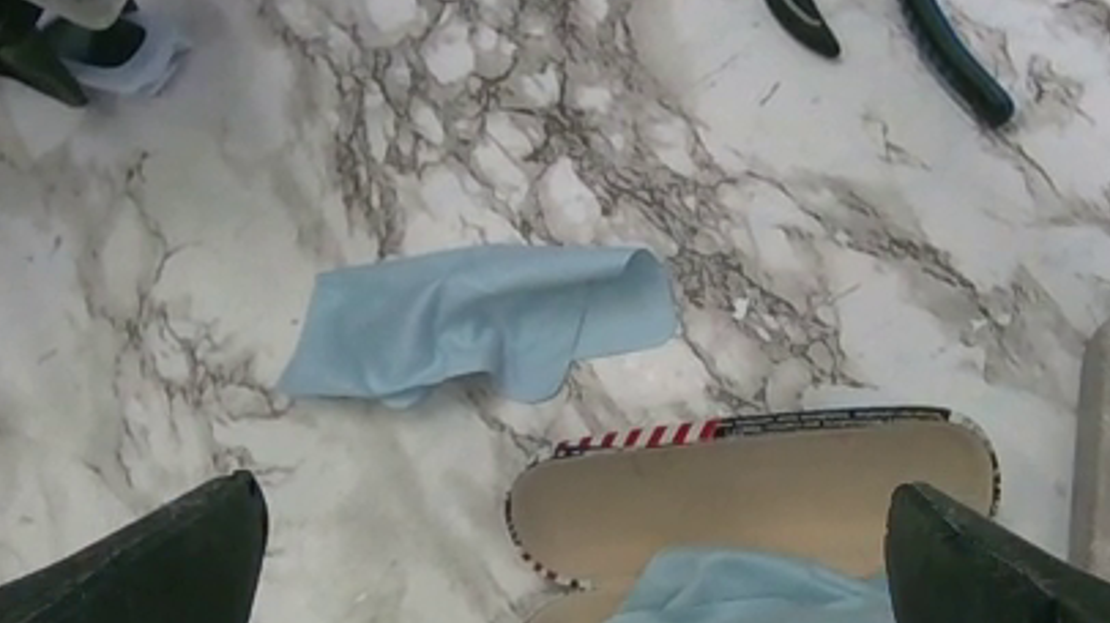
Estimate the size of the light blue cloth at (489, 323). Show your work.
True span ~ 15.2 cm
Edge pixels: (302, 331), (676, 317)
Span in pixels = sqrt((676 - 302)**2 + (331 - 317)**2) = 374 px
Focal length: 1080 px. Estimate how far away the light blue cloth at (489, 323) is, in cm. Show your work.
Depth = focal length * true span / span in pixels = 1080 * 15.2 / 374 = 43.9 cm
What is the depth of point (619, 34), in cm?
45.5
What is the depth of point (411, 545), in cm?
40.4
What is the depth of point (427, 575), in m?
0.399
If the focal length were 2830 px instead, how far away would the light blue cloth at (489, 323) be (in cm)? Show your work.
Depth = focal length * true span / span in pixels = 2830 * 15.2 / 374 = 115.0 cm
